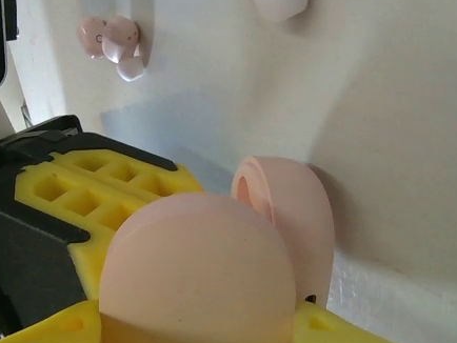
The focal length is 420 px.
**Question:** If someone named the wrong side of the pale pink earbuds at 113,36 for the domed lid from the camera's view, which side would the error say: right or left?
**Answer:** left

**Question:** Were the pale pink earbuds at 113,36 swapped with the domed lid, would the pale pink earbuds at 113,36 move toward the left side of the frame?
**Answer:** no

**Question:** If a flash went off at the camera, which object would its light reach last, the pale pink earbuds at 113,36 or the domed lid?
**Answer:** the pale pink earbuds

